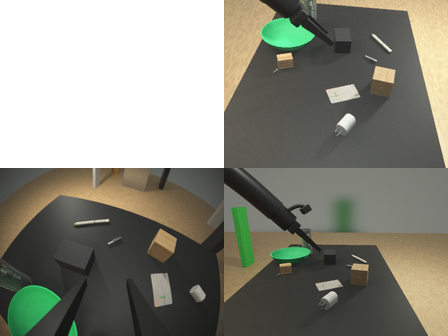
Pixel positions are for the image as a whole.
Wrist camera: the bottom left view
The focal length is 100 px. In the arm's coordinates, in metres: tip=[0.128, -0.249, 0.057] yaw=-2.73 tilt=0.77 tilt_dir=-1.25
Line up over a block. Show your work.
Block: at (162, 246)
Where the gripper would land if lowered vertically: (105, 291)
Gap right in the image ≈ 0.132 m
Gap up in the image ≈ 0.094 m
Image right, in the arm's axes = (cos(yaw), sin(yaw)) = (cos(-2.73), sin(-2.73)) = (-0.916, -0.400)
Image up, in the arm's axes = (-sin(yaw), cos(yaw)) = (0.400, -0.916)
Move = gap right · image right + gap up · image up = 0.132 · (-0.916, -0.400) + 0.094 · (0.400, -0.916) = (-0.083, -0.139) m
Goal = tip + move = (0.128, -0.249) + (-0.083, -0.139) = (0.045, -0.388) m
Length of the move = √((-0.083)² + (-0.139)²) = 0.162 m
Already lined up (within 0.02 m)? 0.162 ≥ 0.02, so no
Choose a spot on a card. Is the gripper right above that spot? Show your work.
Card: at (161, 289)
Where the gripper would land if lowered vertically: (105, 291)
Gap right in the image ≈ 0.141 m
Gap up in the image ≈ 0.001 m
Image right, in the arm's axes = (cos(yaw), sin(yaw)) = (cos(-2.73), sin(-2.73)) = (-0.916, -0.400)
Image up, in the arm's axes = (-sin(yaw), cos(yaw)) = (0.400, -0.916)
Move = gap right · image right + gap up · image up = 0.141 · (-0.916, -0.400) + 0.001 · (0.400, -0.916) = (-0.129, -0.057) m
Goal = tip + move = (0.128, -0.249) + (-0.129, -0.057) = (-0.001, -0.306) m
Length of the move = √((-0.129)² + (-0.057)²) = 0.141 m
Lined up (within 0.02 m)? 0.141 ≥ 0.02, so no
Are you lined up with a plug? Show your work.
Plug: at (115, 240)
Where the gripper would land if lowered vertically: (105, 291)
Gap right in the image ≈ 0.022 m
Gap up in the image ≈ 0.138 m
Image right, in the arm's axes = (cos(yaw), sin(yaw)) = (cos(-2.73), sin(-2.73)) = (-0.916, -0.400)
Image up, in the arm's axes = (-sin(yaw), cos(yaw)) = (0.400, -0.916)
Move = gap right · image right + gap up · image up = 0.022 · (-0.916, -0.400) + 0.138 · (0.400, -0.916) = (0.035, -0.135) m
Goal = tip + move = (0.128, -0.249) + (0.035, -0.135) = (0.163, -0.384) m
Length of the move = √(0.035² + (-0.135)²) = 0.139 m
Lined up (within 0.02 m)? 0.139 ≥ 0.02, so no
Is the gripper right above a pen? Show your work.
Pen: at (91, 222)
Where the gripper would land if lowered vertically: (105, 291)
Gap right in the image ≈ -0.054 m
Gap up in the image ≈ 0.207 m
Image right, in the arm's axes = (cos(yaw), sin(yaw)) = (cos(-2.73), sin(-2.73)) = (-0.916, -0.400)
Image up, in the arm's axes = (-sin(yaw), cos(yaw)) = (0.400, -0.916)
Move = gap right · image right + gap up · image up = -0.054 · (-0.916, -0.400) + 0.207 · (0.400, -0.916) = (0.132, -0.168) m
Goal = tip + move = (0.128, -0.249) + (0.132, -0.168) = (0.260, -0.417) m
Length of the move = √(0.132² + (-0.168)²) = 0.214 m
Lined up (within 0.02 m)? 0.214 ≥ 0.02, so no
